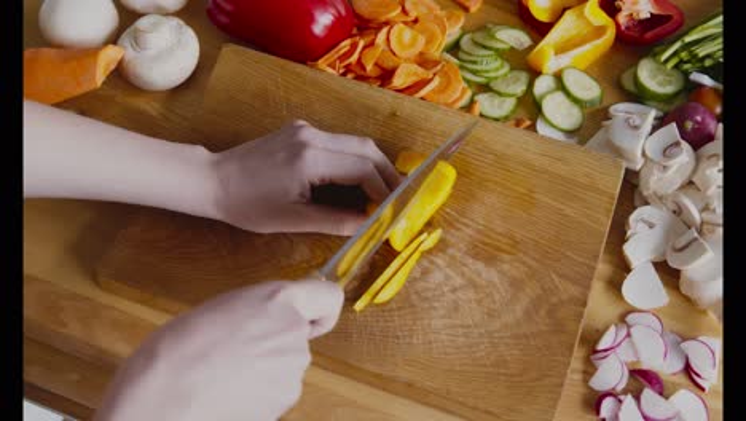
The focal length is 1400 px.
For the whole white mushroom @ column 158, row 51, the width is 0.065m.
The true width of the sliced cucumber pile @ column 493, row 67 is 0.084m.
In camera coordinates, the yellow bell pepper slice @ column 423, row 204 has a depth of 1.111m.
